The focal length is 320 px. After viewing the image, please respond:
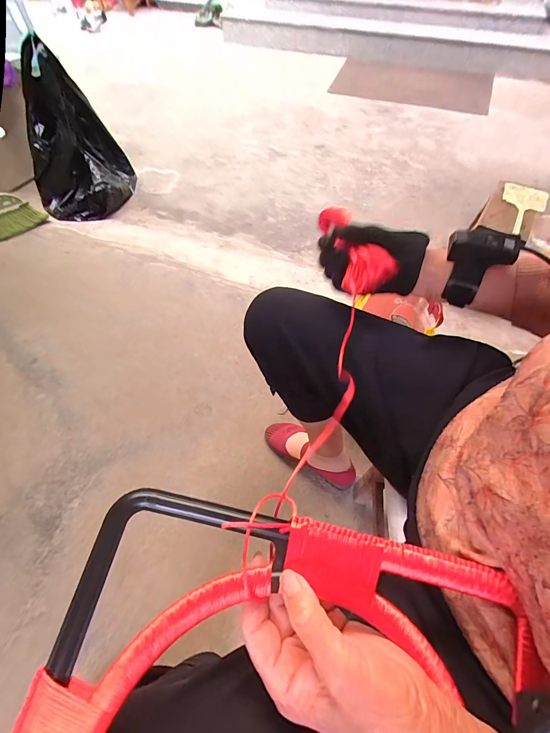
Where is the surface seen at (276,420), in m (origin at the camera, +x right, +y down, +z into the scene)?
(0.003, 0.149, 0.888)

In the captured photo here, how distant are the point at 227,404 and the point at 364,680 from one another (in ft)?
2.489

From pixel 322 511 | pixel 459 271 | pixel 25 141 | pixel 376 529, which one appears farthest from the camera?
pixel 25 141

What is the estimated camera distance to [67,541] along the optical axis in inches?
28.53

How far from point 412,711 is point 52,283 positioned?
1439 millimetres

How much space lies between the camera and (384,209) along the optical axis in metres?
1.321

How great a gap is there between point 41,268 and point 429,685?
1.552 m

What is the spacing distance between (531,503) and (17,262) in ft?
5.407

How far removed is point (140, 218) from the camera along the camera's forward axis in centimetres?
143.5

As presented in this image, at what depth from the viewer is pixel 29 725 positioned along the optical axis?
18.8cm

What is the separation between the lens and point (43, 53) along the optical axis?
1.125 m

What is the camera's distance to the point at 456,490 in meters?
0.278

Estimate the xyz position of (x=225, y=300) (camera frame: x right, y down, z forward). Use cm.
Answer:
(-17.6, -23.5, 114.7)

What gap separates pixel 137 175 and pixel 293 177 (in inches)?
31.33

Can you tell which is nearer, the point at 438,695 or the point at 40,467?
the point at 438,695

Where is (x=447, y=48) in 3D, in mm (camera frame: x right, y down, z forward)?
(785, -1448, 1463)

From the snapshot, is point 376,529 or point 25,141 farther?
point 25,141

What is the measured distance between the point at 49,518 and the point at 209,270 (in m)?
0.912

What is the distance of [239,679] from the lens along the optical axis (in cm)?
24.7

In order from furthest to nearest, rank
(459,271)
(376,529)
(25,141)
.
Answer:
(25,141), (376,529), (459,271)

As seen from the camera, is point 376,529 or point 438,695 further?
point 376,529

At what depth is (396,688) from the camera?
18.3cm

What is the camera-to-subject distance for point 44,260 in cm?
126.2
